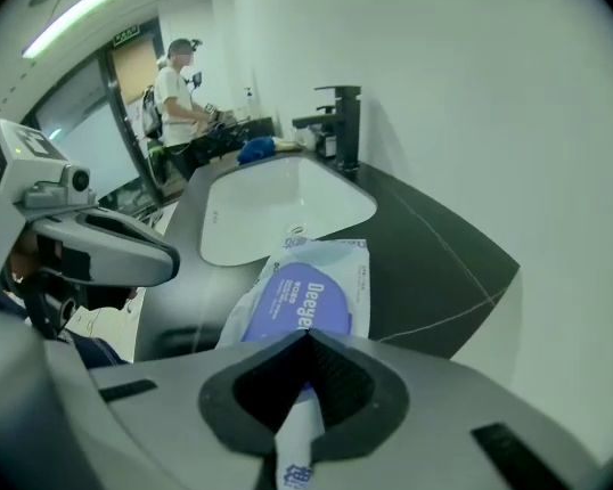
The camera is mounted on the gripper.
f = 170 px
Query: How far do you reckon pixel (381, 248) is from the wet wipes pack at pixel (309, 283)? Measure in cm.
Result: 10.4
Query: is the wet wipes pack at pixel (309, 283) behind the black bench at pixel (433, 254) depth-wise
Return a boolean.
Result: false
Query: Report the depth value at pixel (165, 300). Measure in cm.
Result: 16.7
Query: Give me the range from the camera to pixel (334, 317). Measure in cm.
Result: 12.2
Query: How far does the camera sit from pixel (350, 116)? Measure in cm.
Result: 28.9
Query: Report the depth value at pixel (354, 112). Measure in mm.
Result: 284
